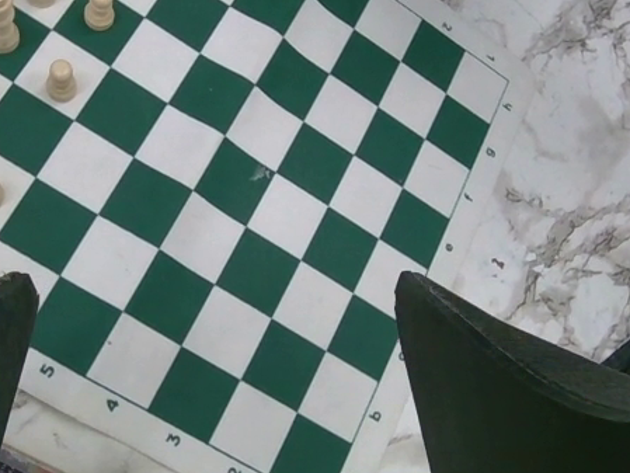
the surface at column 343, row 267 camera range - 35.9 centimetres
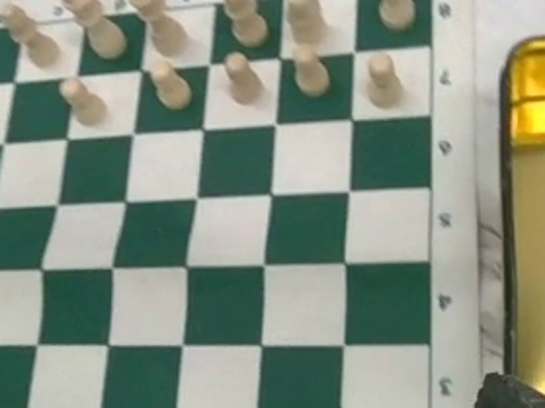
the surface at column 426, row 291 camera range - 36.8 centimetres
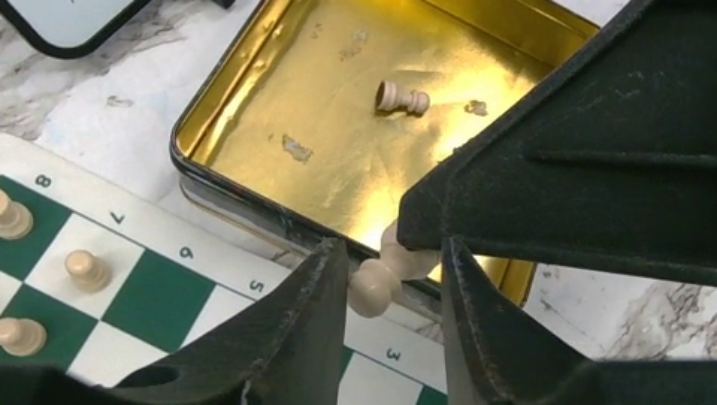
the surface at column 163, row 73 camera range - 34.3 centimetres
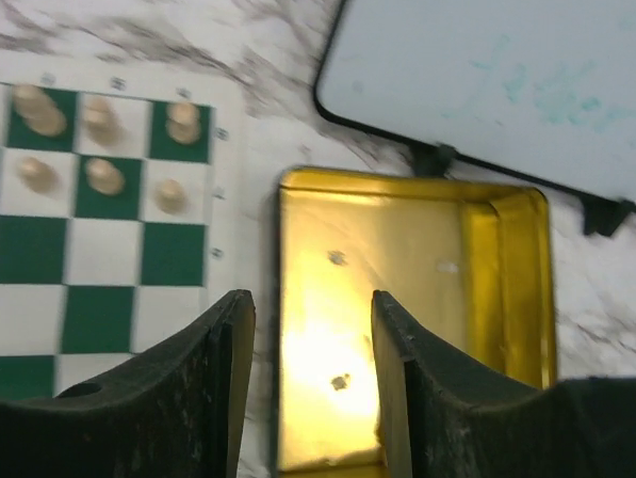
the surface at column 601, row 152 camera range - 30.2 centimetres
